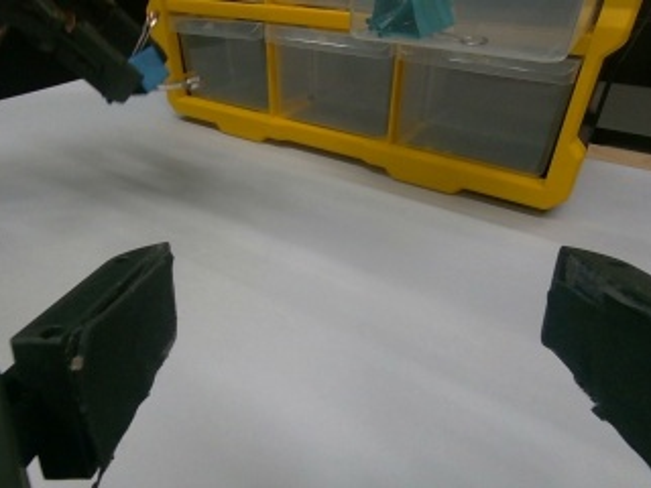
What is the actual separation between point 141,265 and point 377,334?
6.37 inches

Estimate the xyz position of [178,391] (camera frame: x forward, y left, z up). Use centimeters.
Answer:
(19.8, 6.7, -6.7)

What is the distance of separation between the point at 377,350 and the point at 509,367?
0.203 feet

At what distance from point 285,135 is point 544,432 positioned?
0.313 meters

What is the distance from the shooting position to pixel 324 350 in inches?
8.55

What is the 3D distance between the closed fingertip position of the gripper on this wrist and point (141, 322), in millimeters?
52

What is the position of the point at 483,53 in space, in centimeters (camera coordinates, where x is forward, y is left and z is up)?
(27.9, -9.9, 11.9)

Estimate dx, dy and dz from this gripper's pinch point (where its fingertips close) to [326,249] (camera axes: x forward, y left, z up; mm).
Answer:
(173, 5, 3)

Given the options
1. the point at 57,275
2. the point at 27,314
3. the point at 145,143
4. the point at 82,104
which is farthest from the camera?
the point at 82,104

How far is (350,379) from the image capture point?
0.669ft

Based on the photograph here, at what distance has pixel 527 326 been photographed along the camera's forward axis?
0.759ft

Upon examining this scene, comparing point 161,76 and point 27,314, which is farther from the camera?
point 161,76

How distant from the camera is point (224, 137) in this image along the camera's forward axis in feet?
1.435

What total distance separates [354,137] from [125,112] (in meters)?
0.284

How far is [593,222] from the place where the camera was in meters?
0.312

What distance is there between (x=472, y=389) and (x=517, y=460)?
1.34 inches

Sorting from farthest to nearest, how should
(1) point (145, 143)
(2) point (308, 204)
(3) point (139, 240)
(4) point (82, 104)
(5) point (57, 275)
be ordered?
1. (4) point (82, 104)
2. (1) point (145, 143)
3. (2) point (308, 204)
4. (3) point (139, 240)
5. (5) point (57, 275)

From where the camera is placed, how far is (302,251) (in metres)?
0.284

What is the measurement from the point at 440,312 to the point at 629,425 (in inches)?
6.48

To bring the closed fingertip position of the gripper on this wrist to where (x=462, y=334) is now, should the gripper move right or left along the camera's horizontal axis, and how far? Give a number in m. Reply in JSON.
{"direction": "right", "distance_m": 0.064}

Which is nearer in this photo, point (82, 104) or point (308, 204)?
point (308, 204)

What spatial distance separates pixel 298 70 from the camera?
0.379m

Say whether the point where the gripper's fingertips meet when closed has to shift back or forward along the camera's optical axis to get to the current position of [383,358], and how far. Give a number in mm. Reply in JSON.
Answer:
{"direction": "forward", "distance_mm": 101}

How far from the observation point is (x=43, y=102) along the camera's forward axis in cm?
52.5

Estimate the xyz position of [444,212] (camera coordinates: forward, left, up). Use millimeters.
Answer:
(323, -86, 23)

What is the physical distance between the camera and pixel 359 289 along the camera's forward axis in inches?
10.01

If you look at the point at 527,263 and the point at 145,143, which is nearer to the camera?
the point at 527,263
